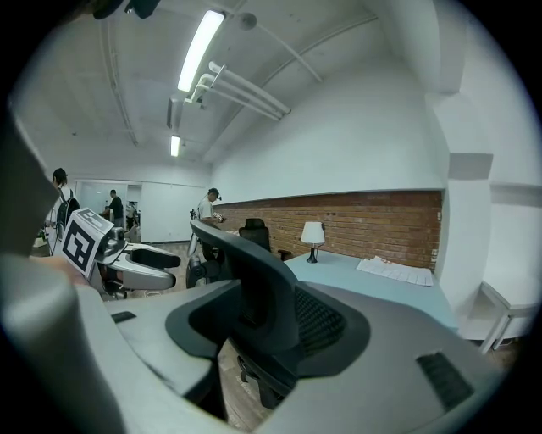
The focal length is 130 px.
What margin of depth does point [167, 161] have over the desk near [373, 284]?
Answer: 2.63m.
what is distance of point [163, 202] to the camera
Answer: 3.27m.
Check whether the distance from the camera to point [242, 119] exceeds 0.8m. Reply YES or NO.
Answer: YES.
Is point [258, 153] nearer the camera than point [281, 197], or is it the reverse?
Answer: Point [281, 197].
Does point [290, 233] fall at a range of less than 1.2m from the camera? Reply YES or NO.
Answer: NO.
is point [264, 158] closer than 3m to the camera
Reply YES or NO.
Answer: YES.
